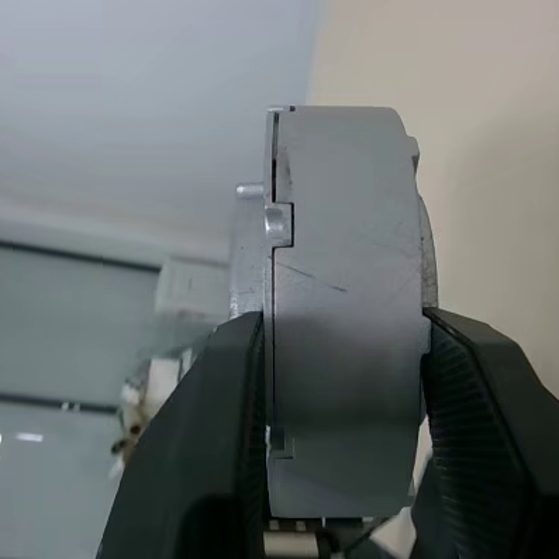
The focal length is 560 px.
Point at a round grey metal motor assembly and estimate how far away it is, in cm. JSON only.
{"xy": [331, 256], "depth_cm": 9.2}
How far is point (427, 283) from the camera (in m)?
0.09
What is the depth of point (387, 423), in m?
0.09
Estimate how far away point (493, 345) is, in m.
0.08
